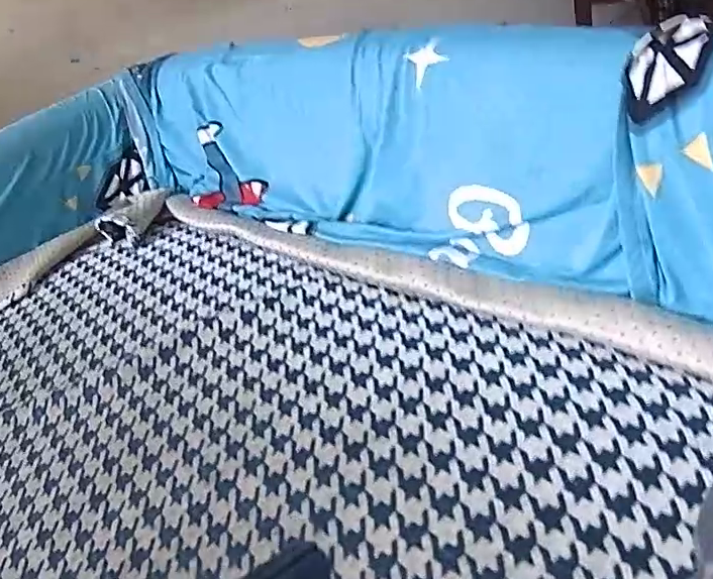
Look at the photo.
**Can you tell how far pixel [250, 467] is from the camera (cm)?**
That's 42.6 centimetres.

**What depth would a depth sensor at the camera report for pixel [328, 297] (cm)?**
57.2 centimetres from the camera.

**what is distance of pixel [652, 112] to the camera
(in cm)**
Roughly 39.5 centimetres.

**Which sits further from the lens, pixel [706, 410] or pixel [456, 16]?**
Pixel [456, 16] is further away.

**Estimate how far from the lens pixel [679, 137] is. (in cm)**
Roughly 38.6 centimetres from the viewpoint.

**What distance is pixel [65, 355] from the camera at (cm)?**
Close to 62.4 centimetres.

